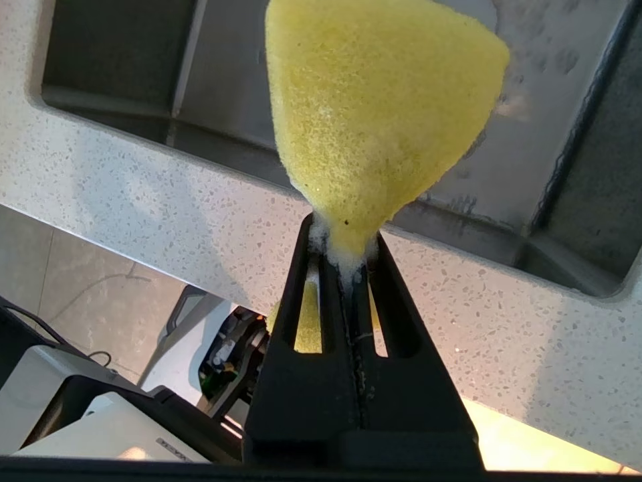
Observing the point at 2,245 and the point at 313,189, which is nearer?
the point at 313,189

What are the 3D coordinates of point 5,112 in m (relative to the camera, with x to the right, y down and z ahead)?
(-0.295, -0.121, 0.384)

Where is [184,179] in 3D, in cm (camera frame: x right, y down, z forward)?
(-11.3, -5.1, 35.1)

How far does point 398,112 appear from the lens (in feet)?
0.316

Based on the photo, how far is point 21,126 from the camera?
38.1 cm

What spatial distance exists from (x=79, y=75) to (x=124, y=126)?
7.6 centimetres

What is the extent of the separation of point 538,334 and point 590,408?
6.4 centimetres

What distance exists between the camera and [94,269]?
1462mm

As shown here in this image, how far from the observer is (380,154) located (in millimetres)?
98

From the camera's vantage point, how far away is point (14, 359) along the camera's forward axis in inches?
16.80

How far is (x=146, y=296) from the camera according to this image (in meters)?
1.427

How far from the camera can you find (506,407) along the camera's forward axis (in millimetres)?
324

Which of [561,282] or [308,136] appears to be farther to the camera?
[561,282]

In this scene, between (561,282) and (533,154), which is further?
(533,154)

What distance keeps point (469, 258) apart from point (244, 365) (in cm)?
84.2

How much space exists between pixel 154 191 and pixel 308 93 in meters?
0.297

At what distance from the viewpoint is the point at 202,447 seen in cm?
44.0
